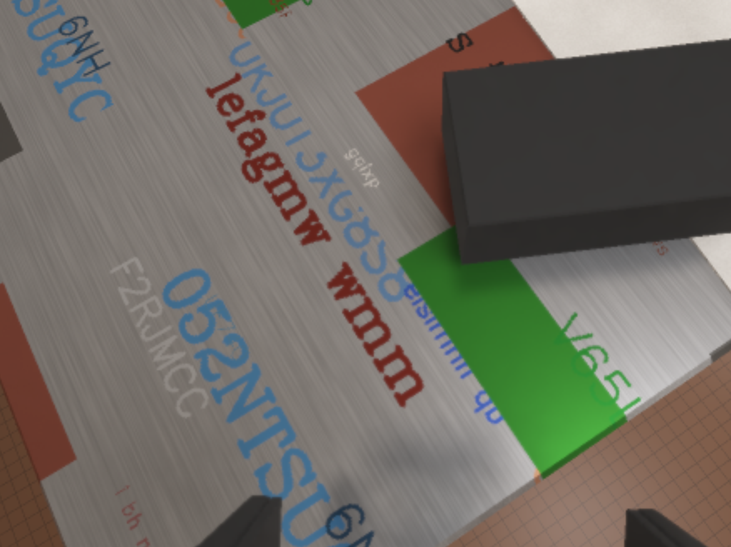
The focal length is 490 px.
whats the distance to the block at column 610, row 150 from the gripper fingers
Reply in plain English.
Distance from the fingertips to the block at column 610, row 150: 103 millimeters.
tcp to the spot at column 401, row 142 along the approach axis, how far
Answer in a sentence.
Only counting the approach direction, the spot at column 401, row 142 is forward of the fingertip plane by 69 millimeters.
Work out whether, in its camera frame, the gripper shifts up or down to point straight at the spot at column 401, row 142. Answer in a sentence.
For pointing at the spot at column 401, row 142, the required shift in the wrist image is up.
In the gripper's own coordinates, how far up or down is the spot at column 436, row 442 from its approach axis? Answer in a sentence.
According to the wrist camera, the spot at column 436, row 442 sits relative to the claw's center line at 8 millimeters up.
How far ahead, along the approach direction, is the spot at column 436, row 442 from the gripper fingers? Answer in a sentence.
Moving straight along its axis, the tool tip reaches the level of the spot at column 436, row 442 after 40 millimeters.
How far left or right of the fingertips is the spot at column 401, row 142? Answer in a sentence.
I need to move sideways to line up with the spot at column 401, row 142, and the move is 11 millimeters left.
